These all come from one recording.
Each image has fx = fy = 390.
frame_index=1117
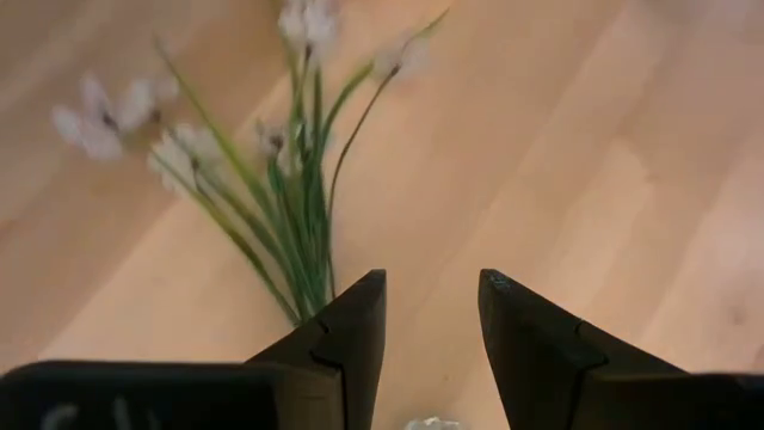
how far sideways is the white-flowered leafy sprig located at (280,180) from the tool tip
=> 70mm left.
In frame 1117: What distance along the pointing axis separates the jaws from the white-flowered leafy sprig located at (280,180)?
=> About 117mm.
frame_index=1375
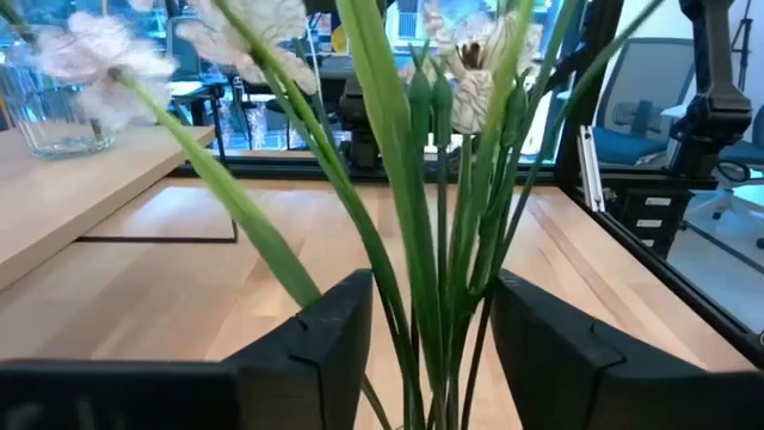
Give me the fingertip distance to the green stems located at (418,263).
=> About 12mm.
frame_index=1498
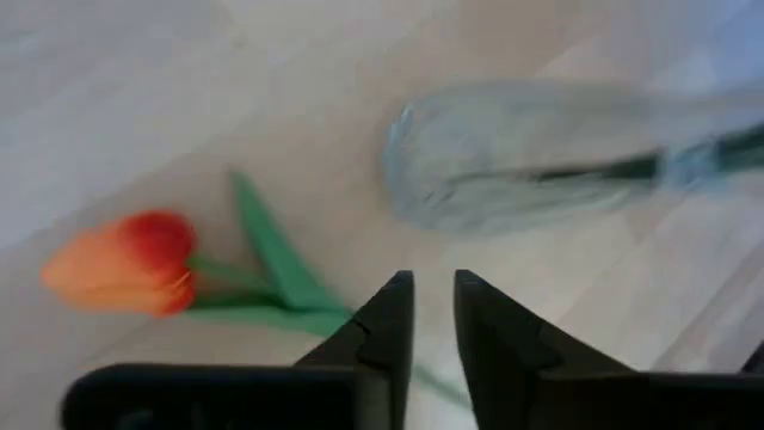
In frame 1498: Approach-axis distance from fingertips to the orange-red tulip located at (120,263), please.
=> About 38mm.
